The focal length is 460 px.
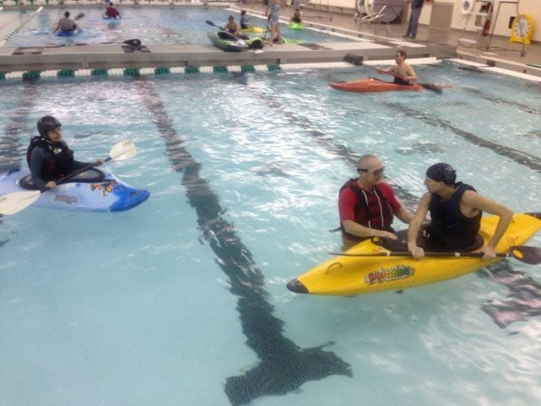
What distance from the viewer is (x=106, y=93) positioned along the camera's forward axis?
32.2 feet

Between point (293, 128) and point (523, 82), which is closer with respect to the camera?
point (293, 128)

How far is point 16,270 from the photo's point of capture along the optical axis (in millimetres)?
4203

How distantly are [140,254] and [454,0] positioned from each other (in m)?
18.1

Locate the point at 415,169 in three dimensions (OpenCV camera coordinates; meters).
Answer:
(2.02, -0.47, 6.45)

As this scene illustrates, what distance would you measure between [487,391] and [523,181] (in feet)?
12.7

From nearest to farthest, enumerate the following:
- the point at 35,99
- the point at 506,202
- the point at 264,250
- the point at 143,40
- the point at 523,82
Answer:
1. the point at 264,250
2. the point at 506,202
3. the point at 35,99
4. the point at 523,82
5. the point at 143,40

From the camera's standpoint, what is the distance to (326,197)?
5680mm

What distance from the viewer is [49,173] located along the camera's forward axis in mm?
4906

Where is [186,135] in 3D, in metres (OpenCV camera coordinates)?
(-1.39, -1.11, 7.61)

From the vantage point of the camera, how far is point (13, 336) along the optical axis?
3.44 metres

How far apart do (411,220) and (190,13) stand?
82.4ft

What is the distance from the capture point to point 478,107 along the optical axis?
9.53m

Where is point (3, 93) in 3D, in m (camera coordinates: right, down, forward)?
(-5.52, -2.25, 9.53)

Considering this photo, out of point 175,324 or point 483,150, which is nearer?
point 175,324

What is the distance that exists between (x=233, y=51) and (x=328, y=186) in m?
7.65

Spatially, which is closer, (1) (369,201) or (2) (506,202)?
(1) (369,201)

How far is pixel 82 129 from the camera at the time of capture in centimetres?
766

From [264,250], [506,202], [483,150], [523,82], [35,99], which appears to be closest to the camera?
[264,250]

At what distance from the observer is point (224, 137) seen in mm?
7551

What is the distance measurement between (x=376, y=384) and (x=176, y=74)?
33.1 feet

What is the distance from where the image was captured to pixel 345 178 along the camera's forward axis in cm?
621

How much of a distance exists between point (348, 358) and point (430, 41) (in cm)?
1407
